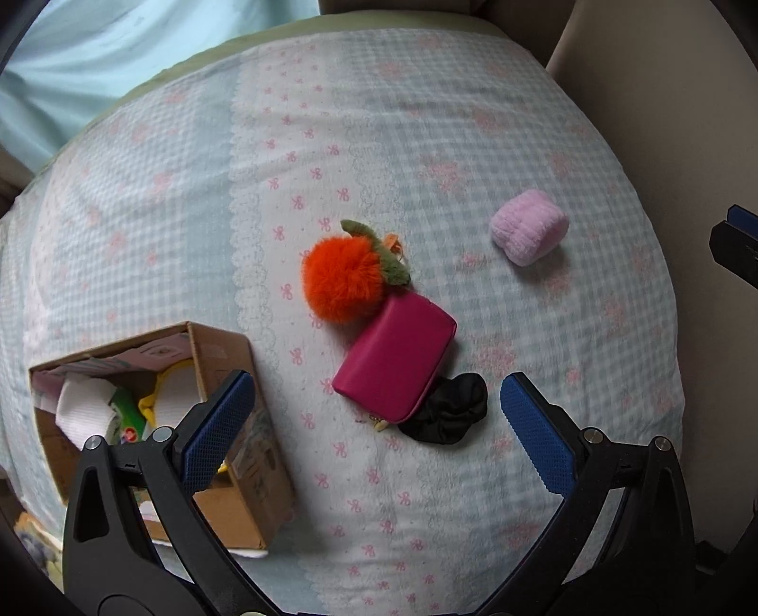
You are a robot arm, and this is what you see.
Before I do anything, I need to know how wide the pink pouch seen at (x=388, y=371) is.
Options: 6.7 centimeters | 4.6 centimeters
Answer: 6.7 centimeters
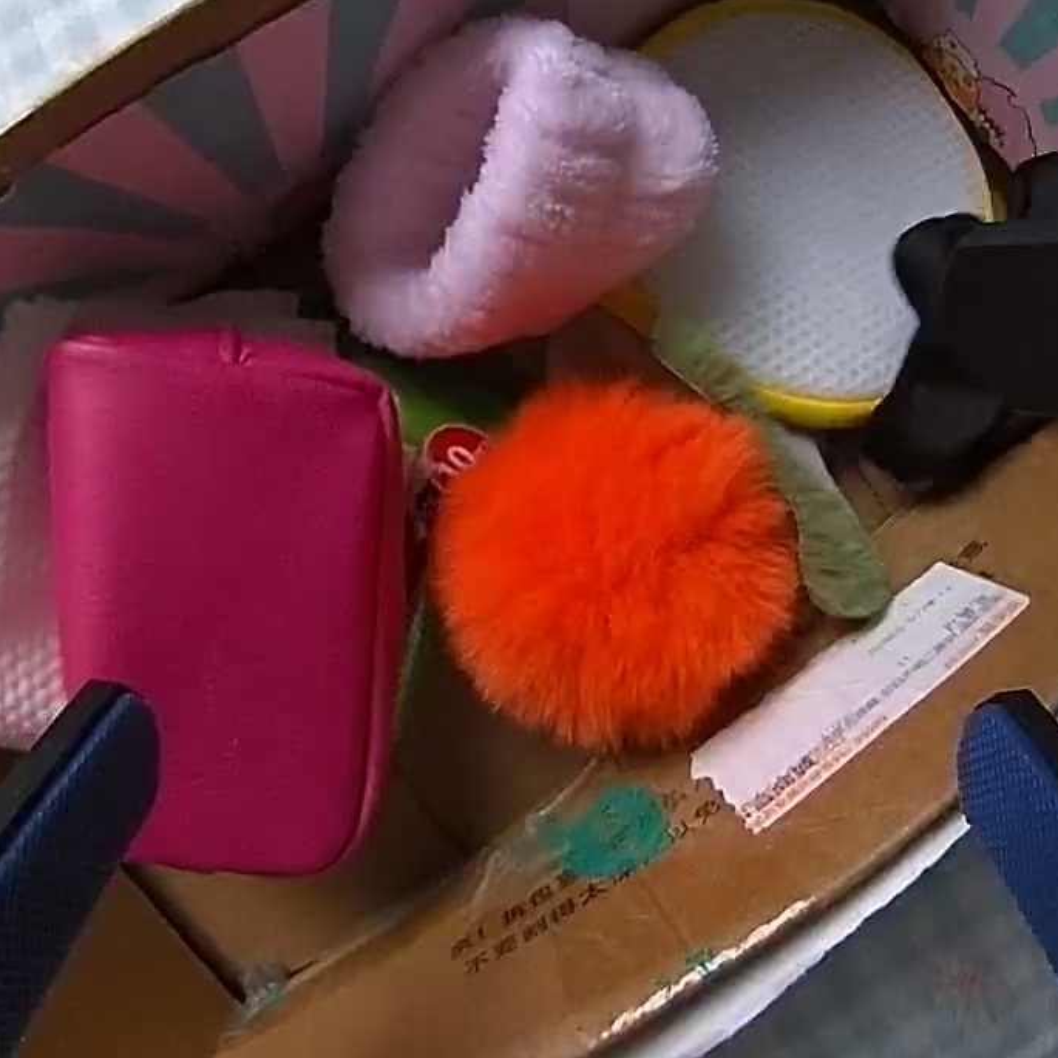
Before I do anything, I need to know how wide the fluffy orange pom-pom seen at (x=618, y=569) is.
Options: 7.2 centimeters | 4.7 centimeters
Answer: 7.2 centimeters
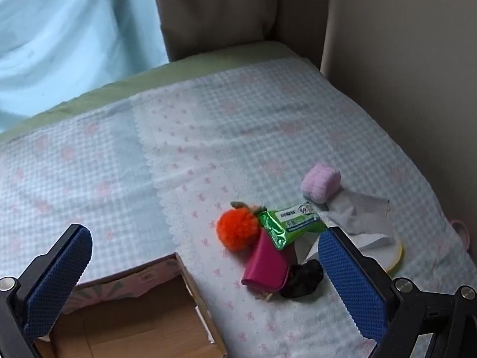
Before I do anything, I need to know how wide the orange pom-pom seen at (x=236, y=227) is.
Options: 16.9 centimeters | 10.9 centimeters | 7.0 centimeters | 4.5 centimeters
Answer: 7.0 centimeters
